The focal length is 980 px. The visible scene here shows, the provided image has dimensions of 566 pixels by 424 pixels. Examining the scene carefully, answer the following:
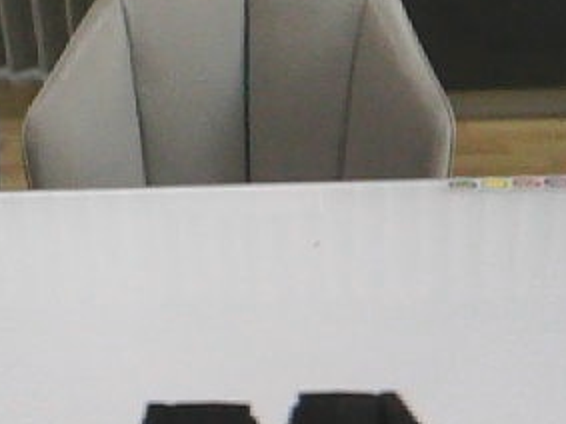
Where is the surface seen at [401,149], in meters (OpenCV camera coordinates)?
(0.128, -0.069, 1.076)

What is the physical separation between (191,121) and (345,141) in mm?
188

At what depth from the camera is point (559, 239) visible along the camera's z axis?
77.5 centimetres

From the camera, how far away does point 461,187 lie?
2.882 ft

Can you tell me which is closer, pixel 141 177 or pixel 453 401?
pixel 453 401

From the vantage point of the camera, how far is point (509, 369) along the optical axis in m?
0.607

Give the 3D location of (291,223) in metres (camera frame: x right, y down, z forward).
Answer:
(0.007, 0.009, 0.817)

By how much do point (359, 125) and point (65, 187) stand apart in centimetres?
34.2

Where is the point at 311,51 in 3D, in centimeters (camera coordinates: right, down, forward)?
(3.3, -18.8, 115.0)

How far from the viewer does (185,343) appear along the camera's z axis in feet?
2.103

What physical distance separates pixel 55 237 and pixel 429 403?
36.6cm

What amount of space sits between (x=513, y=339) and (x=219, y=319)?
0.194 m

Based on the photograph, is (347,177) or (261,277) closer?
(261,277)

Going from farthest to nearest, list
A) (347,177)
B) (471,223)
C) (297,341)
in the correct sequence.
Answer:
1. (347,177)
2. (471,223)
3. (297,341)

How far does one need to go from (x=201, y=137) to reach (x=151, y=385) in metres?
0.618

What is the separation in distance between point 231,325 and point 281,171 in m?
0.537

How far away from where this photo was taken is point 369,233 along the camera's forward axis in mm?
792

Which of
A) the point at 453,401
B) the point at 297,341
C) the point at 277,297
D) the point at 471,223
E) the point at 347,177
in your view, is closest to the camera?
the point at 453,401

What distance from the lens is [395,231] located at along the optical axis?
794 millimetres

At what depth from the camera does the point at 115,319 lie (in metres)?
0.674

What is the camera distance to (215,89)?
1180 millimetres

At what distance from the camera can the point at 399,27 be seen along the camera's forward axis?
110.4 centimetres

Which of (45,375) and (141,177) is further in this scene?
(141,177)
